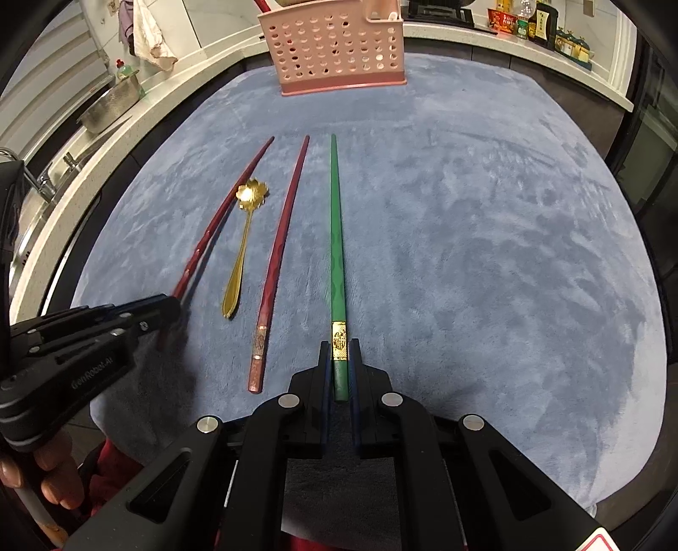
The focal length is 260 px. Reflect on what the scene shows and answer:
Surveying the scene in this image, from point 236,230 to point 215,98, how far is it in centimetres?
42.0

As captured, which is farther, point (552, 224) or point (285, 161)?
point (285, 161)

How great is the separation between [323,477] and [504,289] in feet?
0.497

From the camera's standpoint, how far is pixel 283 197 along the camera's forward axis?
20.5 centimetres

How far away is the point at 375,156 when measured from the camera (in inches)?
8.38

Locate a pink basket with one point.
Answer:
[339, 47]

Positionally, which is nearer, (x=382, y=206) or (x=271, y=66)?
(x=382, y=206)

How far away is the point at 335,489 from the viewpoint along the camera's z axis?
106 millimetres

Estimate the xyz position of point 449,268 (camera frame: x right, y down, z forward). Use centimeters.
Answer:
(6.8, -1.1, 15.5)

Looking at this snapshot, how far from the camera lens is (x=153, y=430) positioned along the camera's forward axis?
0.435 feet

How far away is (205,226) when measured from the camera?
208 millimetres

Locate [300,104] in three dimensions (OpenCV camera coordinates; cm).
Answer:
(-5.4, -24.1, 29.0)

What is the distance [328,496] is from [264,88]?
1.770 ft

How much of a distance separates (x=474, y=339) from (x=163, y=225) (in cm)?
29.1

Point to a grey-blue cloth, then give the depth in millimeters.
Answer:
(487, 237), 159 millimeters

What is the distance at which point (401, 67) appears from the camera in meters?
0.265

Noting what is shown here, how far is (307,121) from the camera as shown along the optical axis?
0.261 metres

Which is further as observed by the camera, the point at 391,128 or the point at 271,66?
the point at 271,66

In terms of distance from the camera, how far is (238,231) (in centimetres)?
19.7
